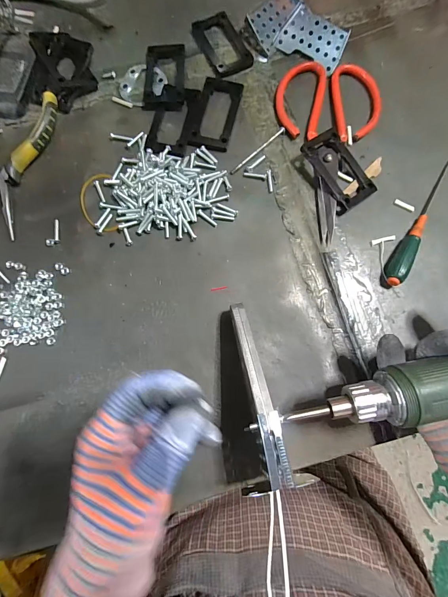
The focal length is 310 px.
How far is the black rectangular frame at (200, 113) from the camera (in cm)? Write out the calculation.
Endpoints: (225, 80), (206, 148)
Real size ≈ 7.4 cm
Size in pixels = sqrt((225 - 206)^2 + (148 - 80)^2) = 71 px
Depth = focal length * real size / size in pixels = 310 * 7.4 / 71 = 32.3 cm
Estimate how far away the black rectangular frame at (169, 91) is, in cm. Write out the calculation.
Endpoints: (165, 44), (164, 111)
Real size ≈ 7.0 cm
Size in pixels = sqrt((165 - 164)^2 + (111 - 44)^2) = 67 px
Depth = focal length * real size / size in pixels = 310 * 7.0 / 67 = 32.4 cm
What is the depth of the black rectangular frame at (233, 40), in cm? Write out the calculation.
Endpoints: (205, 18), (239, 73)
Real size ≈ 7.0 cm
Size in pixels = sqrt((239 - 205)^2 + (73 - 18)^2) = 65 px
Depth = focal length * real size / size in pixels = 310 * 7.0 / 65 = 33.4 cm
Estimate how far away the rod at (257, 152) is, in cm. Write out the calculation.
Endpoints: (230, 175), (284, 128)
Real size ≈ 7.1 cm
Size in pixels = sqrt((284 - 230)^2 + (175 - 128)^2) = 72 px
Depth = focal length * real size / size in pixels = 310 * 7.1 / 72 = 30.6 cm
